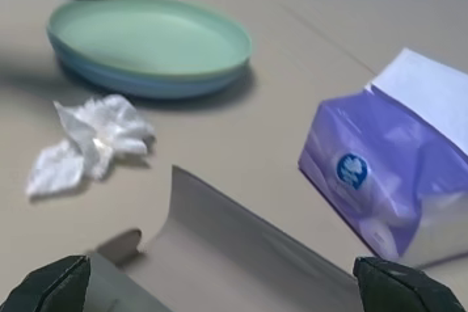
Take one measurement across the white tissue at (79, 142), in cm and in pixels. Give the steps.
Real size ~ 7.9 cm
Opposite edges: (41, 152), (150, 125)
Size in pixels = sqrt((150 - 41)**2 + (152 - 125)**2) = 112 px
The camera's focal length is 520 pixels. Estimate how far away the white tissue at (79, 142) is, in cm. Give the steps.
Distance from the camera = focal length * real size / size in pixels = 520 * 7.9 / 112 = 36.7 cm
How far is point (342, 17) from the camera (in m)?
0.697
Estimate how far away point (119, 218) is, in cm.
32.6
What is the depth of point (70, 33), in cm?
48.5
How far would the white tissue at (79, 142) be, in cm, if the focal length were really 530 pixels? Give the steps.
Distance from the camera = focal length * real size / size in pixels = 530 * 7.9 / 112 = 37.4 cm
